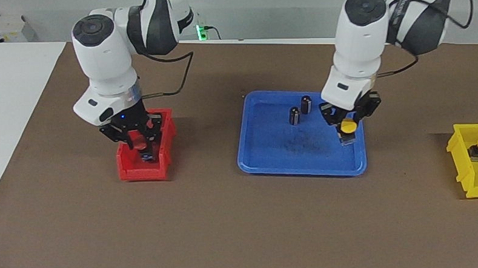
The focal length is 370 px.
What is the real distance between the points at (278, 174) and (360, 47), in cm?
45.7
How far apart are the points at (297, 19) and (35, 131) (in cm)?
131.0
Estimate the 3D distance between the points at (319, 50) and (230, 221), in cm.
62.2
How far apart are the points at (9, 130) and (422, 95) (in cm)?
118.0
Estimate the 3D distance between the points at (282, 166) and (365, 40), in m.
0.468
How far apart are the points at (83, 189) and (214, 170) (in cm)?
32.4
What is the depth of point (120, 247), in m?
0.850
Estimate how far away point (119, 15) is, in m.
0.724
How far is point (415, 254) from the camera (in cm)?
85.6
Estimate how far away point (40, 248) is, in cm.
84.5
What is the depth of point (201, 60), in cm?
119.6
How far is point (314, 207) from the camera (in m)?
0.917
